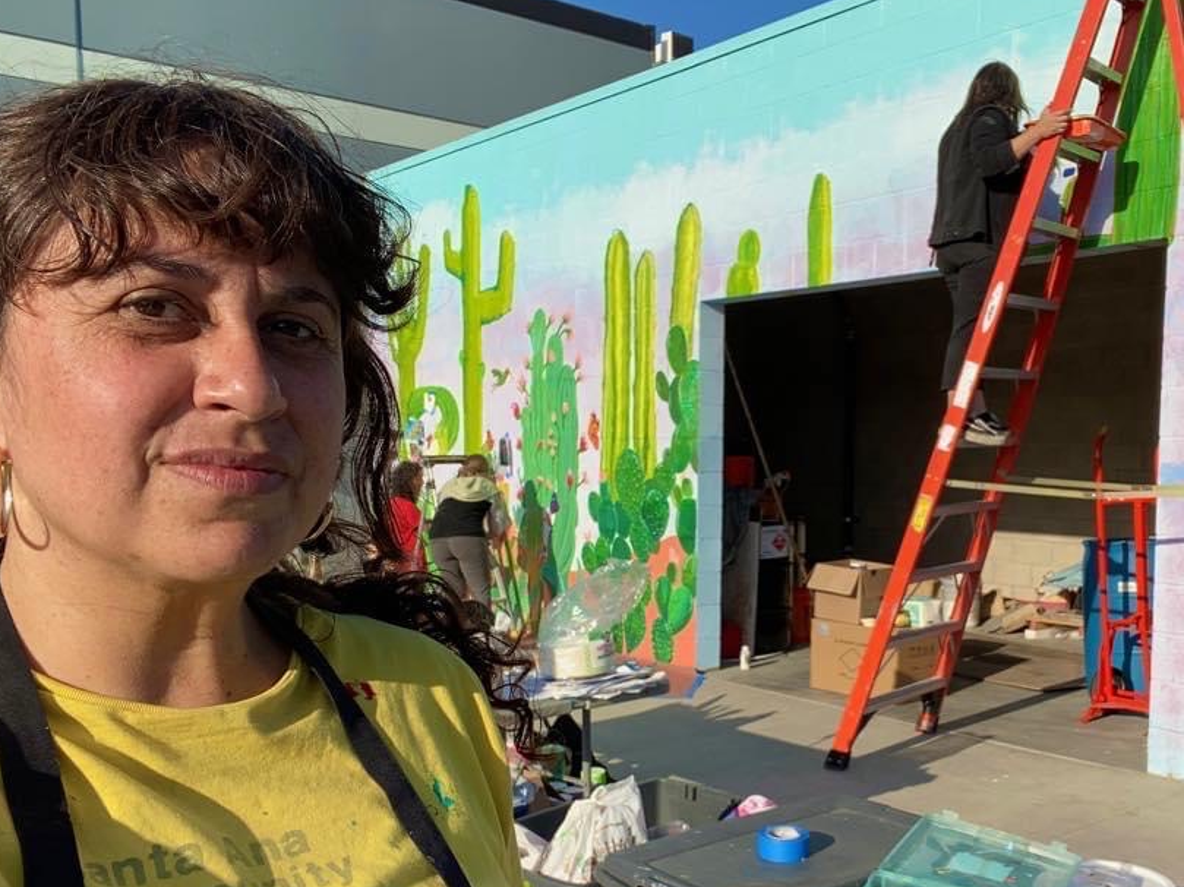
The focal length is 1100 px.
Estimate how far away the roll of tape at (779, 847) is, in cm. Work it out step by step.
Endpoints: (755, 845), (810, 845)
Real span ≈ 13.6 cm
Span in the image = 810 - 755 = 55 px
Depth = focal length × real span / span in the image = 1100 × 13.6 / 55 = 272.0 cm
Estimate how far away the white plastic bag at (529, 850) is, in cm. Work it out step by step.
Endpoints: (522, 824), (530, 872)
Real span ≈ 14.4 cm
Span in the image = √((530 - 522)² + (872 - 824)²) = 49 px
Depth = focal length × real span / span in the image = 1100 × 14.4 / 49 = 323.3 cm
